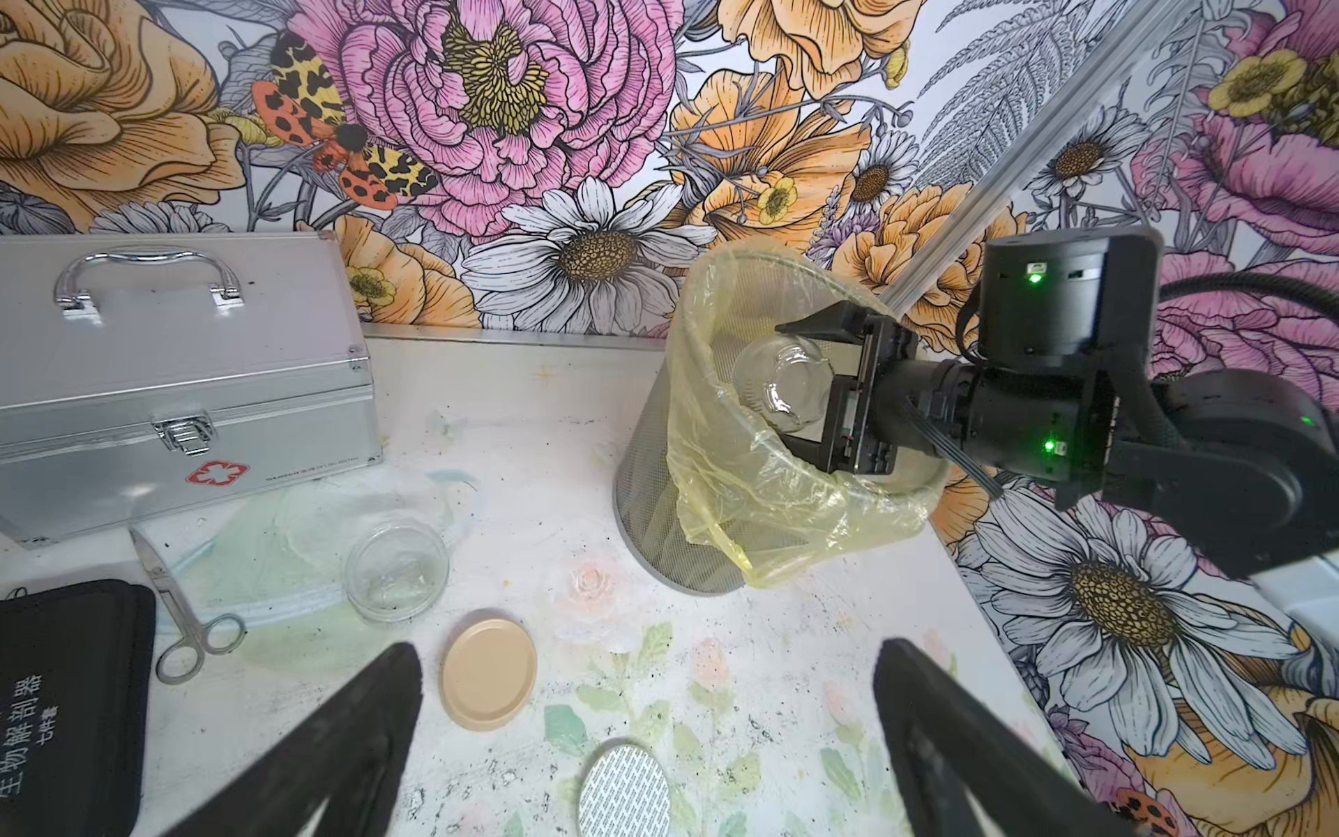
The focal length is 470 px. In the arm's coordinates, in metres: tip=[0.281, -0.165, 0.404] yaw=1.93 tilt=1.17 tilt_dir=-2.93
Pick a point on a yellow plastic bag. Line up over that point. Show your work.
Yellow plastic bag: pixel (783, 515)
Where the gripper would land: (493, 772)
Error right in the picture ≈ 0.138 m
Error up in the picture ≈ 0.119 m
Picture right, in the arm's axes = (cos(yaw), sin(yaw)) = (cos(1.93), sin(1.93)) = (-0.352, 0.936)
Picture up, in the arm's axes = (-sin(yaw), cos(yaw)) = (-0.936, -0.352)
Move = error right × picture right + error up × picture up = 0.138 × (-0.352, 0.936) + 0.119 × (-0.936, -0.352) = (-0.160, 0.087) m
Target = tip + move = (0.281, -0.165) + (-0.160, 0.087) = (0.121, -0.078) m
Length of the move = √((-0.160)² + 0.087²) = 0.182 m
Lined up to begin with (within 0.02 m)? 0.182 ≥ 0.02, so no
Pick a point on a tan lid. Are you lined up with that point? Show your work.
Tan lid: pixel (490, 664)
Where the gripper would land: (493, 772)
Error right in the picture ≈ -0.019 m
Error up in the picture ≈ 0.072 m
Picture right, in the arm's axes = (cos(yaw), sin(yaw)) = (cos(1.93), sin(1.93)) = (-0.352, 0.936)
Picture up, in the arm's axes = (-sin(yaw), cos(yaw)) = (-0.936, -0.352)
Move = error right × picture right + error up × picture up = -0.019 × (-0.352, 0.936) + 0.072 × (-0.936, -0.352) = (-0.061, -0.043) m
Target = tip + move = (0.281, -0.165) + (-0.061, -0.043) = (0.220, -0.208) m
Length of the move = √((-0.061)² + (-0.043)²) = 0.075 m
Lined up (within 0.02 m)? 0.075 ≥ 0.02, so no
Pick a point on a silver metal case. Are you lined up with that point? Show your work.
Silver metal case: pixel (188, 376)
Where the gripper would land: (493, 772)
Error right in the picture ≈ -0.262 m
Error up in the picture ≈ 0.201 m
Picture right, in the arm's axes = (cos(yaw), sin(yaw)) = (cos(1.93), sin(1.93)) = (-0.352, 0.936)
Picture up, in the arm's axes = (-sin(yaw), cos(yaw)) = (-0.936, -0.352)
Move = error right × picture right + error up × picture up = -0.262 × (-0.352, 0.936) + 0.201 × (-0.936, -0.352) = (-0.096, -0.316) m
Target = tip + move = (0.281, -0.165) + (-0.096, -0.316) = (0.185, -0.481) m
Length of the move = √((-0.096)² + (-0.316)²) = 0.330 m
Lined up (within 0.02 m)? 0.330 ≥ 0.02, so no
